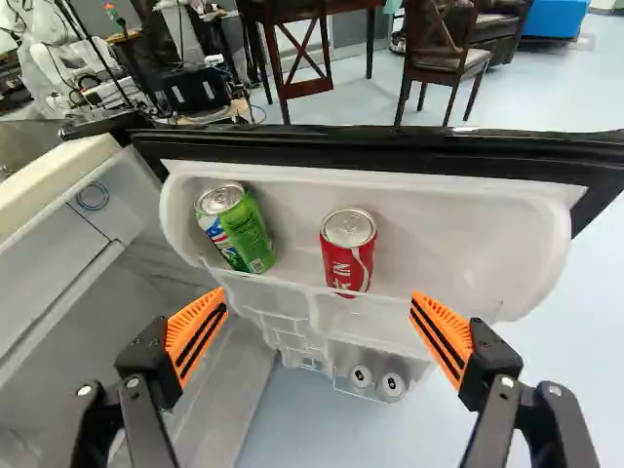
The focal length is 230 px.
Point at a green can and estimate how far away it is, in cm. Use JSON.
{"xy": [236, 229], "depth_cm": 24.6}
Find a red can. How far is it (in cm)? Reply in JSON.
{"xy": [348, 255], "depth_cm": 21.8}
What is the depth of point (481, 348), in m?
0.12
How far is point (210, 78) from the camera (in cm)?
123.5
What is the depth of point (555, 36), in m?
2.51
